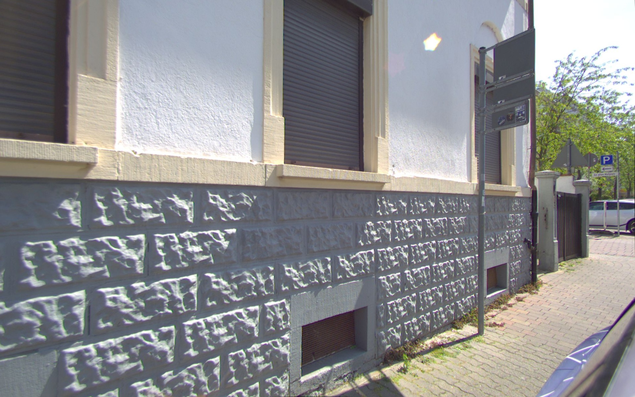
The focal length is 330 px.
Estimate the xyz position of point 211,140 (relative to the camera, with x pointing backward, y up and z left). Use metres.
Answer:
(-1.93, 0.31, 0.60)

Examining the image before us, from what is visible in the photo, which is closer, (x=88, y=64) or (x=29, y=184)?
(x=29, y=184)

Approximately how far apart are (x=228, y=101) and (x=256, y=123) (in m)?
0.22

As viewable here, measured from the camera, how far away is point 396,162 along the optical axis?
3.12 meters

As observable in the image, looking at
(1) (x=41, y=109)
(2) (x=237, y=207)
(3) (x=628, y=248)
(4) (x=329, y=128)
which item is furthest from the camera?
(3) (x=628, y=248)

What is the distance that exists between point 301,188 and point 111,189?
1.18 meters

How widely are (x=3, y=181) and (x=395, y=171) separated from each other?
2.72 metres

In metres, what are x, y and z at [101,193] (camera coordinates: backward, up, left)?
(-1.54, 0.01, 0.99)

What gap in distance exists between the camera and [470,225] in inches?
157

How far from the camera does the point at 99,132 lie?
157 cm

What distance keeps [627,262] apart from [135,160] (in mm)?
10086

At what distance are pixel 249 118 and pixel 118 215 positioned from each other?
3.11 feet

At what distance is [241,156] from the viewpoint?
206cm

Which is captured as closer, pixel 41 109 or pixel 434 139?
pixel 41 109

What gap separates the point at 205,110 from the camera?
1901mm

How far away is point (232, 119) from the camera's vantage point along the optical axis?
6.60 feet

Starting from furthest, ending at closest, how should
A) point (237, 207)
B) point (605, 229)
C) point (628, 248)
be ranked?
point (605, 229)
point (628, 248)
point (237, 207)

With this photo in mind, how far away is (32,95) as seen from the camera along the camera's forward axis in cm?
150

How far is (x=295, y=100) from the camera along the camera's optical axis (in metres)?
2.48

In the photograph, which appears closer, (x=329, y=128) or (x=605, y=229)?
(x=329, y=128)

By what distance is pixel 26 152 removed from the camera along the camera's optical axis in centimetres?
133

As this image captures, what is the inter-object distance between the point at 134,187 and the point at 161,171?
15 centimetres

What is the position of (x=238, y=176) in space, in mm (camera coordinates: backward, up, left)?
(-1982, 105, 453)
